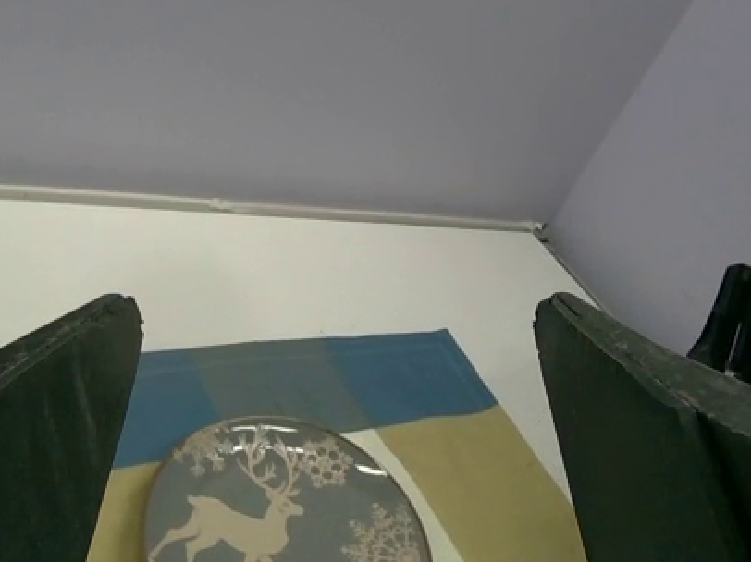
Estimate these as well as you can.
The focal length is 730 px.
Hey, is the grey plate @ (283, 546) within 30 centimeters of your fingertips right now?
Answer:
no
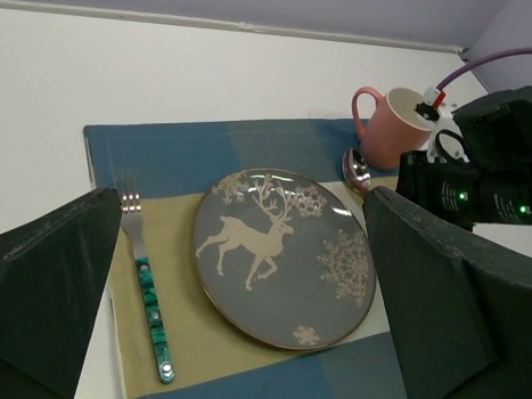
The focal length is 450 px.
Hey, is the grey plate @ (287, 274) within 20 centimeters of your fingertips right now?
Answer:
no
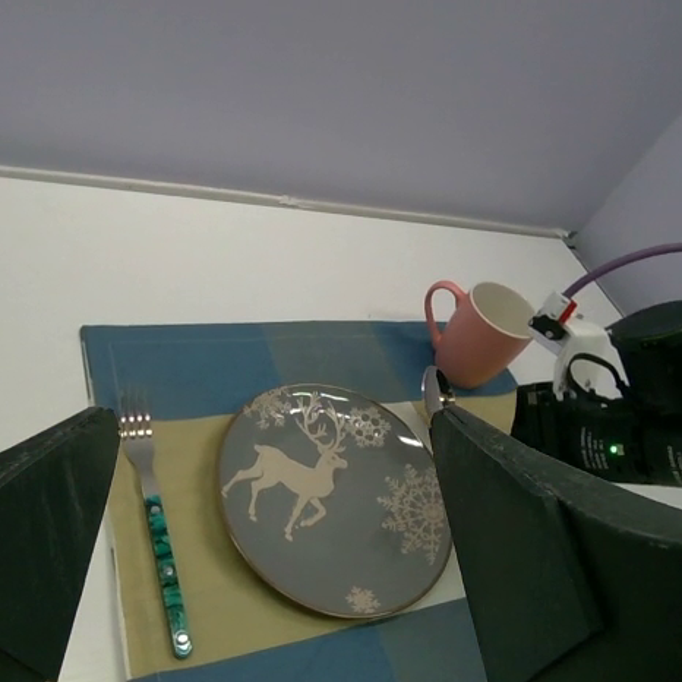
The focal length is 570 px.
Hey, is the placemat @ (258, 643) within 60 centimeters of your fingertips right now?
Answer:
yes
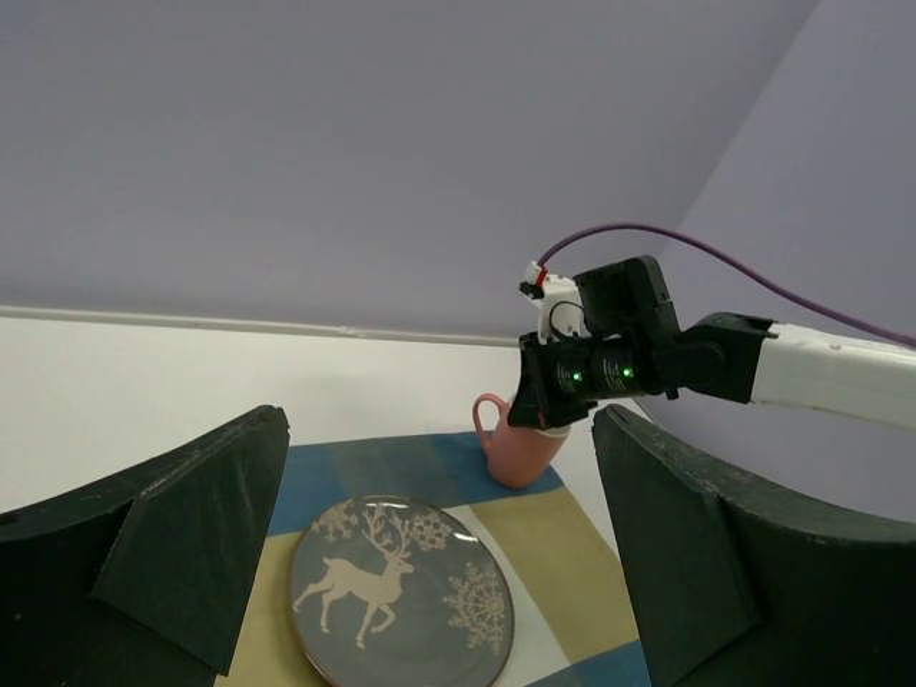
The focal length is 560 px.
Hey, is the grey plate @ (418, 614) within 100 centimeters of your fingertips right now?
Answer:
yes
